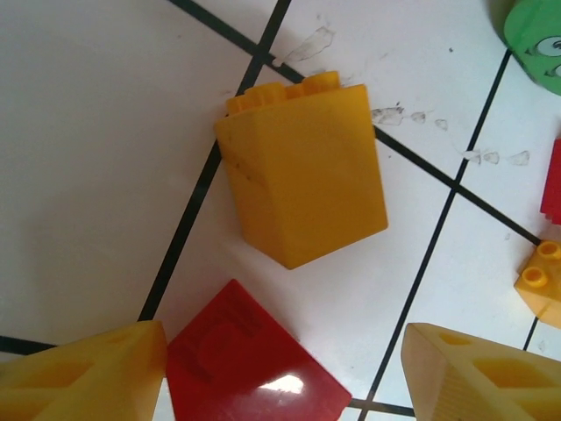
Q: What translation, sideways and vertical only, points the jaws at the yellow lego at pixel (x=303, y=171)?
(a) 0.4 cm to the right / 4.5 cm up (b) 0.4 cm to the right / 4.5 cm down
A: (a) 0.4 cm to the right / 4.5 cm up
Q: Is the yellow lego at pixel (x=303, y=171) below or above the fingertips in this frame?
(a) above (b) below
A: (a) above
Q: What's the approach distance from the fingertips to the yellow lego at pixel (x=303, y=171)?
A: 0.8 cm
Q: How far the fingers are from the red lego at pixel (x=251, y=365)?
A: 1.1 cm
